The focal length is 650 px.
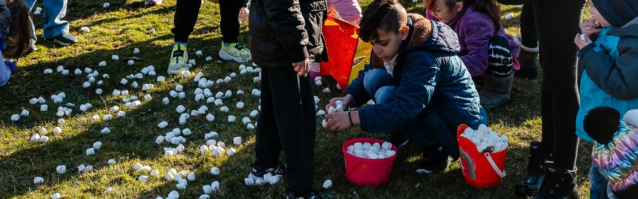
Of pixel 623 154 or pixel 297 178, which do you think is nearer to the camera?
pixel 623 154

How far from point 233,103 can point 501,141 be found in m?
2.32

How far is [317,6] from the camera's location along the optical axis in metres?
3.27

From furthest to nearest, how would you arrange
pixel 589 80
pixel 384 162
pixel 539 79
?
pixel 539 79
pixel 384 162
pixel 589 80

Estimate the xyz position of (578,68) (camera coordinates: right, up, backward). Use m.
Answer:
(1.42, 0.17, -3.53)

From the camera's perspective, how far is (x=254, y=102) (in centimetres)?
521

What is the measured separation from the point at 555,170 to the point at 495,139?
0.39m

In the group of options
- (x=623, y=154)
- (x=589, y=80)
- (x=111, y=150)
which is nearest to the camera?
(x=623, y=154)

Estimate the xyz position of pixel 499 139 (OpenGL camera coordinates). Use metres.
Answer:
(1.04, -0.23, -3.74)

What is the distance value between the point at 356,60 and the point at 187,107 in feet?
4.59

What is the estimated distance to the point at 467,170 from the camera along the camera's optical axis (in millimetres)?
3760

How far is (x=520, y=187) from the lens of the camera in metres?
3.73

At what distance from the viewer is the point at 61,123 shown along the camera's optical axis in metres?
4.87

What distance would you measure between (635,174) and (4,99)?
4761 millimetres

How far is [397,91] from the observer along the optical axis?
3698 mm

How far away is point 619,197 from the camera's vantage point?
255cm

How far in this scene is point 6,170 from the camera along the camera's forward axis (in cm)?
422

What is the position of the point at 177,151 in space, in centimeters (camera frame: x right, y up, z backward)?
(-96, -36, -439)

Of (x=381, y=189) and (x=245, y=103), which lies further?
(x=245, y=103)

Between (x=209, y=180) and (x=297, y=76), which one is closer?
(x=297, y=76)

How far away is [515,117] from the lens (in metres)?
4.87

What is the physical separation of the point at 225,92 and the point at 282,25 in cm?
249

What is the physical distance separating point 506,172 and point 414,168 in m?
0.57
